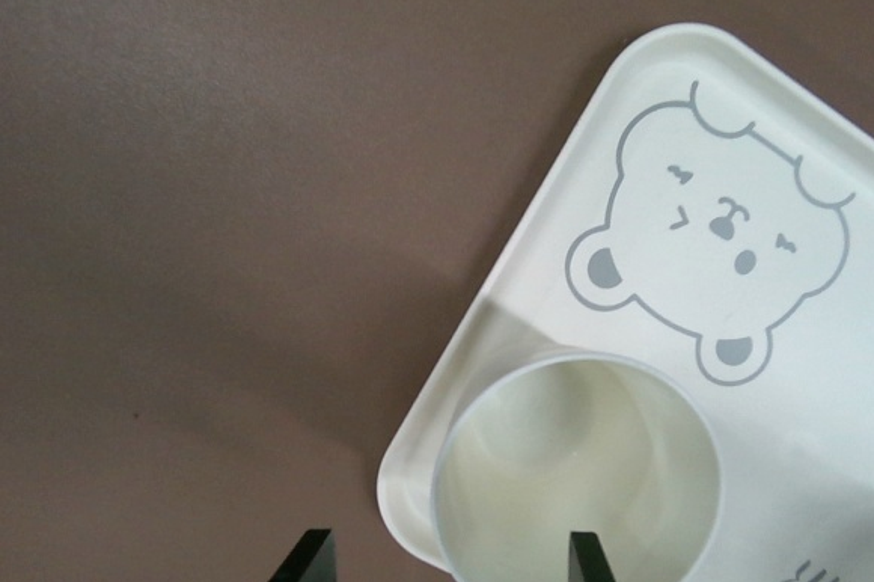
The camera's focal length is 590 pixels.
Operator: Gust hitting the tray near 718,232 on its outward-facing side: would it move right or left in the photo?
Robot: Left.
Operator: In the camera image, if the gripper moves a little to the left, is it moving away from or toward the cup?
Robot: Away from.
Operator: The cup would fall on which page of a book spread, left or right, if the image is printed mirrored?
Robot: Left.
